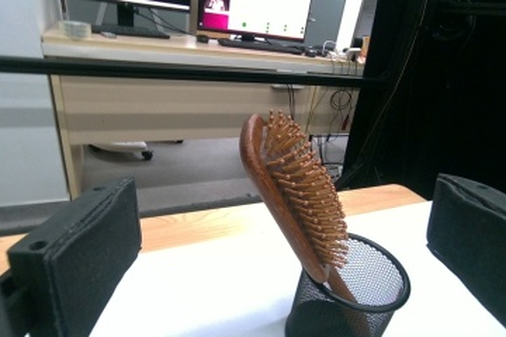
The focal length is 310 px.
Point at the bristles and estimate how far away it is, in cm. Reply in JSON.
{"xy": [308, 190], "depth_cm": 19.7}
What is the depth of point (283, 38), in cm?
171.7
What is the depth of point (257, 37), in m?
1.669
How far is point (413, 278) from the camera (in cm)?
38.9
